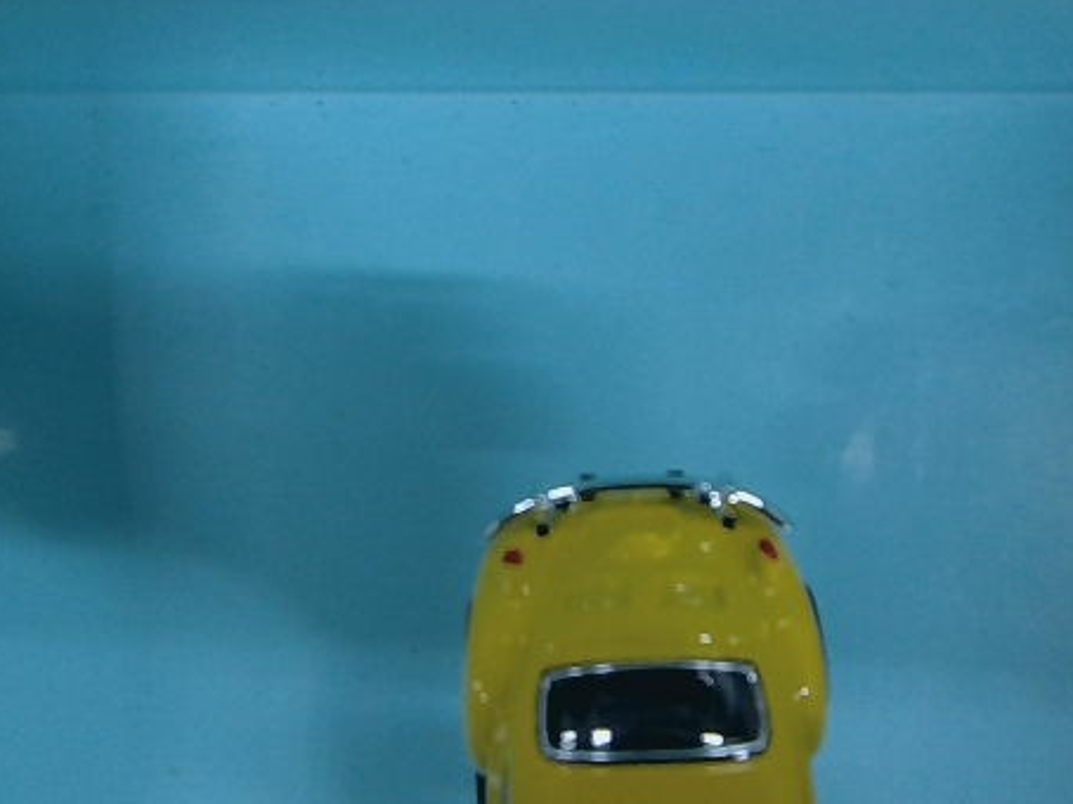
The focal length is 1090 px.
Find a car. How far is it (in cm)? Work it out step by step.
Position in the image: (644, 672)
Edges: (466, 675), (826, 675)
Apparent span = 826 - 466 = 360 px
True span ≈ 4.3 cm
Depth = focal length × true span / apparent span = 1090 × 4.3 / 360 = 13.0 cm
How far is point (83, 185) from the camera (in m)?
0.202
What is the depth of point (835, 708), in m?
0.203
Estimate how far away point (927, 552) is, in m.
0.197
